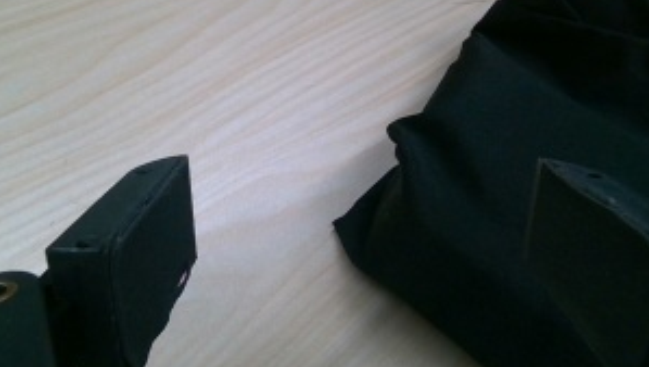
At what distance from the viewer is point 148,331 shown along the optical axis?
8.0 centimetres

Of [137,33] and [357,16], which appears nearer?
[137,33]

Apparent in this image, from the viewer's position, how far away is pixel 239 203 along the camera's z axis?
0.618 ft

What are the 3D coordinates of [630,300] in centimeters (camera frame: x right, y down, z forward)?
(4.6, 1.7, 7.1)

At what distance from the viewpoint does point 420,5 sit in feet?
0.920

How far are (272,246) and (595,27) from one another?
0.567ft

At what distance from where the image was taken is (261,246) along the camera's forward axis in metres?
0.179

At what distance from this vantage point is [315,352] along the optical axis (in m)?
0.162

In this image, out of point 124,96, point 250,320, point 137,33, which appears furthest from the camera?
point 137,33

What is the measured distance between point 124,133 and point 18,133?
0.042 metres

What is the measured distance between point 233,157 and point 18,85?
0.101 m

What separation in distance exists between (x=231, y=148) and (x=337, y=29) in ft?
0.330

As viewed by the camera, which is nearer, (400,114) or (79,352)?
(79,352)

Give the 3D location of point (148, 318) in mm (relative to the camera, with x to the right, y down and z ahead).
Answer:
(-30, 23, 79)

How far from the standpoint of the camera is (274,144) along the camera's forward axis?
0.207 metres

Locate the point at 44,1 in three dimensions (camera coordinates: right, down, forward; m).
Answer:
(-0.143, -0.093, 0.233)

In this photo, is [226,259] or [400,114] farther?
[400,114]

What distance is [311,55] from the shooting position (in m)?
0.242

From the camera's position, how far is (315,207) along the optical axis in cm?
19.2

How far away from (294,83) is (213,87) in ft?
0.127

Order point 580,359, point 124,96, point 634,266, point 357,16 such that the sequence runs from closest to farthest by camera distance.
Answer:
point 634,266, point 580,359, point 124,96, point 357,16

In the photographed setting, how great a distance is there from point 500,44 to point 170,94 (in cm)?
16.1

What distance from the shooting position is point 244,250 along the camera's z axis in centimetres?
17.8
